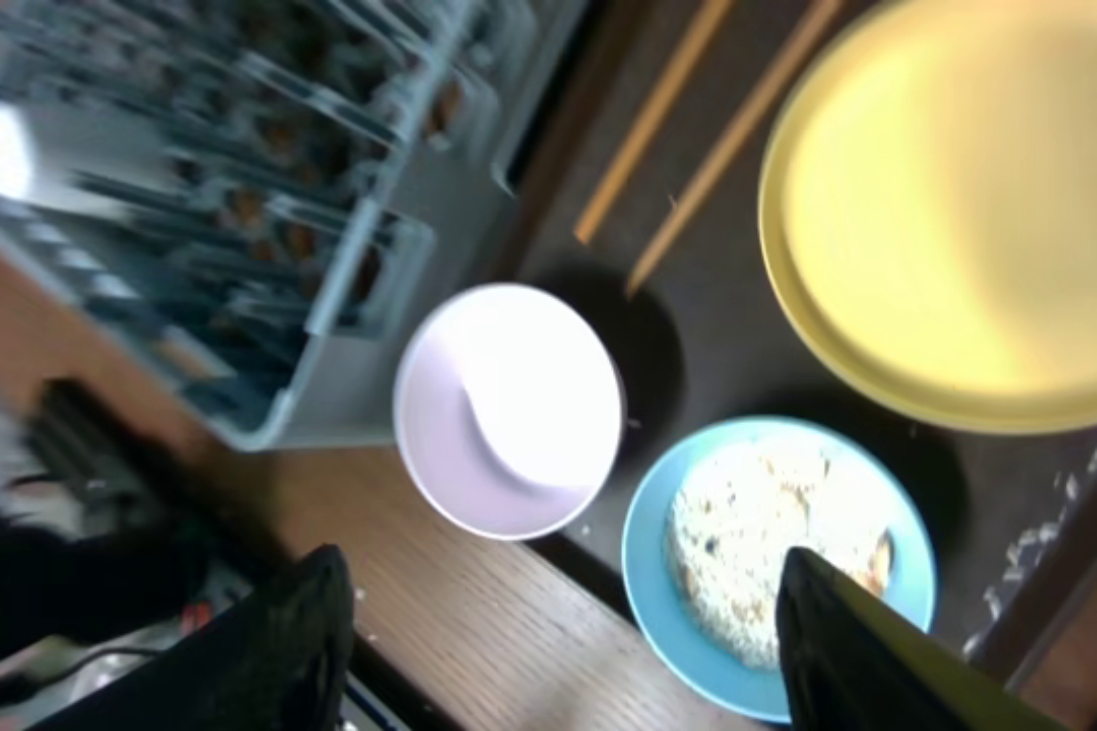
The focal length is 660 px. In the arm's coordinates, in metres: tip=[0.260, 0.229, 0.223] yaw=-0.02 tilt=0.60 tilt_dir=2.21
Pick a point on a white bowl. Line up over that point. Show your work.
White bowl: pixel (510, 405)
Going straight down, the gripper lands at: (746, 456)
Gap right in the image ≈ -0.122 m
Gap up in the image ≈ 0.022 m
Image right, in the arm's axes = (cos(yaw), sin(yaw)) = (cos(-0.02), sin(-0.02)) = (1.000, -0.020)
Image up, in the arm's axes = (-sin(yaw), cos(yaw)) = (0.020, 1.000)
Move = gap right · image right + gap up · image up = -0.122 · (1.000, -0.020) + 0.022 · (0.020, 1.000) = (-0.122, 0.024) m
Goal = tip + move = (0.260, 0.229) + (-0.122, 0.024) = (0.138, 0.253) m
Distance to move = √((-0.122)² + 0.024²) = 0.124 m
Lined up already (within 0.02 m)? 0.124 ≥ 0.02, so no
